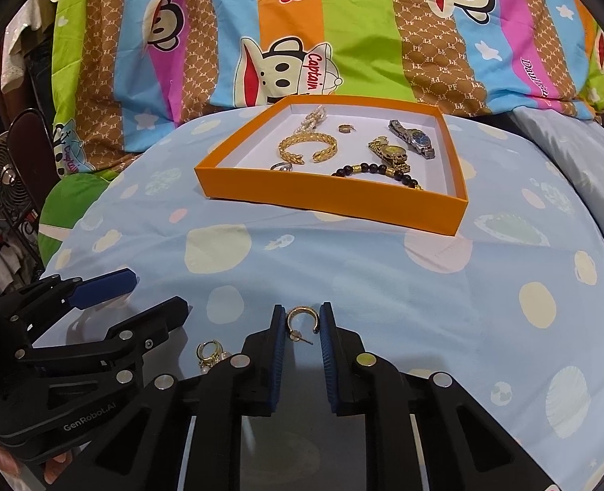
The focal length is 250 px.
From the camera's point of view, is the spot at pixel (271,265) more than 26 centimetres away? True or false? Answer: False
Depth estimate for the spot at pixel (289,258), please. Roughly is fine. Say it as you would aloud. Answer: Sixteen centimetres
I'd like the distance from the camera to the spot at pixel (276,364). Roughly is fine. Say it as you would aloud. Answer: Eight centimetres
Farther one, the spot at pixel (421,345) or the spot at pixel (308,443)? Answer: The spot at pixel (421,345)
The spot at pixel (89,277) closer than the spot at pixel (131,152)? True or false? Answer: True
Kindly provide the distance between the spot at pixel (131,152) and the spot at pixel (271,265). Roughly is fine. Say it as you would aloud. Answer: Fifty-nine centimetres
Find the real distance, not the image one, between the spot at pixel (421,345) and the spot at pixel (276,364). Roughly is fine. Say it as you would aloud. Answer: Seven centimetres
